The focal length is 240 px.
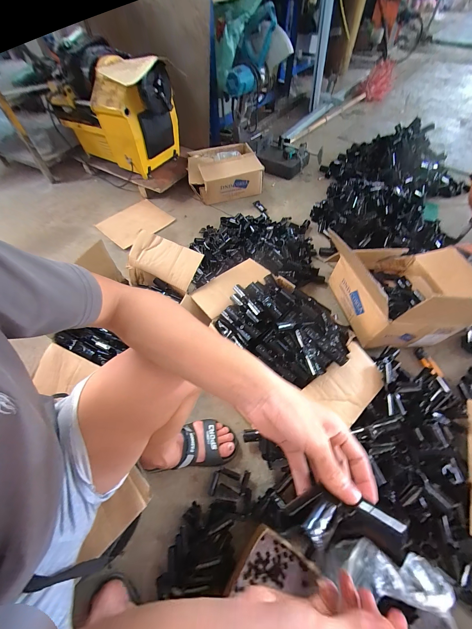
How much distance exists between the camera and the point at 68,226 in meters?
1.21

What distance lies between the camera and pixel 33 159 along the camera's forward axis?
1.42 m

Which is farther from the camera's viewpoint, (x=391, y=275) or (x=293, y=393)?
(x=391, y=275)

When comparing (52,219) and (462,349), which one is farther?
(52,219)

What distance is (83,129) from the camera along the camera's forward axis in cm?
128.9

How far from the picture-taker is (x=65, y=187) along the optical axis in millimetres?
1467

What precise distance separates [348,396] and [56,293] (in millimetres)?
650

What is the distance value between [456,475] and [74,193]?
196.5 centimetres

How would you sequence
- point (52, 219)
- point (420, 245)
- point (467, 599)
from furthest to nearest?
point (52, 219), point (420, 245), point (467, 599)

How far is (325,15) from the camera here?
1138 mm

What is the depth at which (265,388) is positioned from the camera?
25.6 cm

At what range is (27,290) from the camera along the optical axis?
232 mm

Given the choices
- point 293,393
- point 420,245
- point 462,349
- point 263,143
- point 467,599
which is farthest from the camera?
point 263,143

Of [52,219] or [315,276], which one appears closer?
[315,276]

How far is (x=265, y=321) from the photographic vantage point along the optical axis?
677mm

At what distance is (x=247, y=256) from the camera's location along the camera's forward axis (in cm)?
92.1

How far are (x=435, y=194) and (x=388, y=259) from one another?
765 millimetres

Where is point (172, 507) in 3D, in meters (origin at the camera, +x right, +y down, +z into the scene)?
(-0.157, 0.473, 0.596)

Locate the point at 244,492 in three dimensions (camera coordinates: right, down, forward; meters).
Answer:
(0.021, 0.433, 0.591)

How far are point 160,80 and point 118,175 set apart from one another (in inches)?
20.11

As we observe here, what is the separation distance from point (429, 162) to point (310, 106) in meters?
0.98

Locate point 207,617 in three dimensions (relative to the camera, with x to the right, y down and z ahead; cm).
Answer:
(-2.8, 29.9, 23.9)

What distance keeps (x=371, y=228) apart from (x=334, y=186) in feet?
1.35
